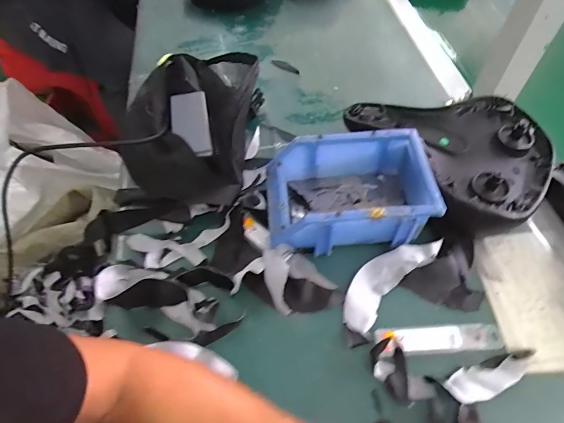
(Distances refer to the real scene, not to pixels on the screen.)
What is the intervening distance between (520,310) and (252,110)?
0.425m

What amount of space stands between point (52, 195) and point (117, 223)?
2.001 ft

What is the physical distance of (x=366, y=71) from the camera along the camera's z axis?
26.46 inches

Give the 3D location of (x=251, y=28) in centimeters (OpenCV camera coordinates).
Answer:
(-6.0, -35.8, 72.8)

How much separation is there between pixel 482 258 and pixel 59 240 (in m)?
0.873

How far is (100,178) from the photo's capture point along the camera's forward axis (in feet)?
3.097

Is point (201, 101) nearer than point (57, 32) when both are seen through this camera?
Yes

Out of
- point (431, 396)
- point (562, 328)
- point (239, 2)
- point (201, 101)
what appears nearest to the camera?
point (431, 396)

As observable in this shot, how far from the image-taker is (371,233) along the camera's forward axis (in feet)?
1.365

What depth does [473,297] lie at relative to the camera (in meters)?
0.400

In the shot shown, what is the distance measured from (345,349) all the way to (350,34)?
1.652ft

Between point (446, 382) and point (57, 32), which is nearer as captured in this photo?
point (446, 382)

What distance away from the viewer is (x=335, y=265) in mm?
431

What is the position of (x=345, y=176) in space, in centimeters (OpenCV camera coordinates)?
(8.3, -4.5, 48.6)

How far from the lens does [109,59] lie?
103.7 centimetres

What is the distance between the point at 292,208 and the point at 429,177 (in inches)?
6.33

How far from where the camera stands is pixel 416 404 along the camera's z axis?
34.3cm

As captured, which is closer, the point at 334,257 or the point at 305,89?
the point at 334,257

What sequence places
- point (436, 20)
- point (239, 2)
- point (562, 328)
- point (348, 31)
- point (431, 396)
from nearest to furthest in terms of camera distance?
1. point (431, 396)
2. point (562, 328)
3. point (348, 31)
4. point (239, 2)
5. point (436, 20)

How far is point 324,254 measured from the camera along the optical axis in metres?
0.430

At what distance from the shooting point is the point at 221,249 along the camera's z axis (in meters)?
0.445

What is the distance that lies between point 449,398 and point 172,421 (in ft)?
0.813

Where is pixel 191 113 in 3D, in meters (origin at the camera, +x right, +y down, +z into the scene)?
(-0.141, -0.153, 0.580)
